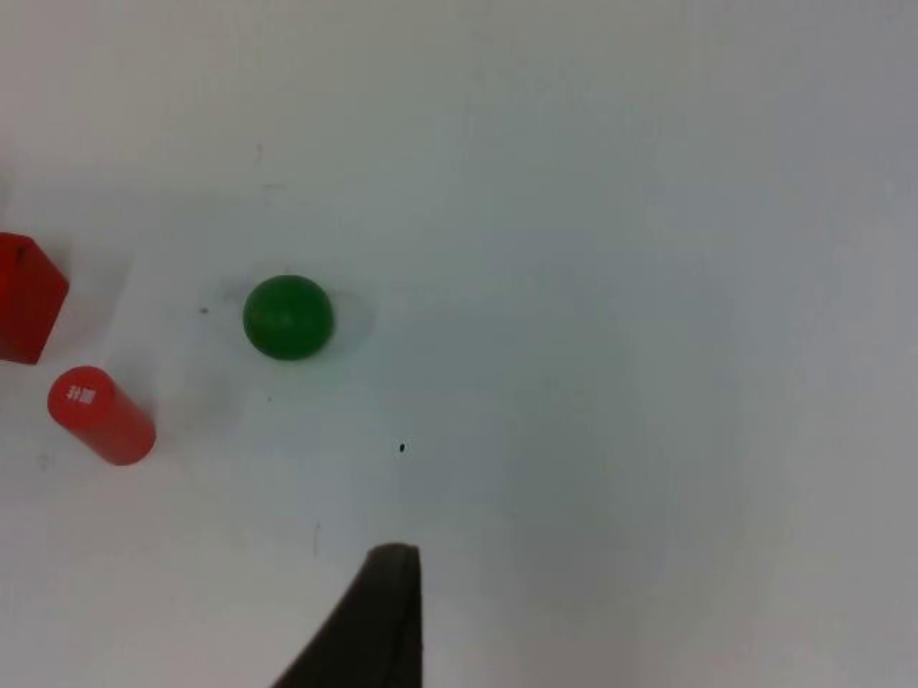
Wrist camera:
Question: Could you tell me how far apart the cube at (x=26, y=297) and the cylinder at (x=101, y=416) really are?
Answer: 9.8cm

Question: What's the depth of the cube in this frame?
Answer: 43.9cm

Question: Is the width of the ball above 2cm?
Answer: yes

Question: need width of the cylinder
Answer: 2.7cm

